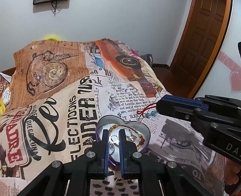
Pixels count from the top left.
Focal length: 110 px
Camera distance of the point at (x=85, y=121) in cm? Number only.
23.4

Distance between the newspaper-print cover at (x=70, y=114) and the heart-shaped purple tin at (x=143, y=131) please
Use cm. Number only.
16.1

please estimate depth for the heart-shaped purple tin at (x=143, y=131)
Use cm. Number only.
20.6

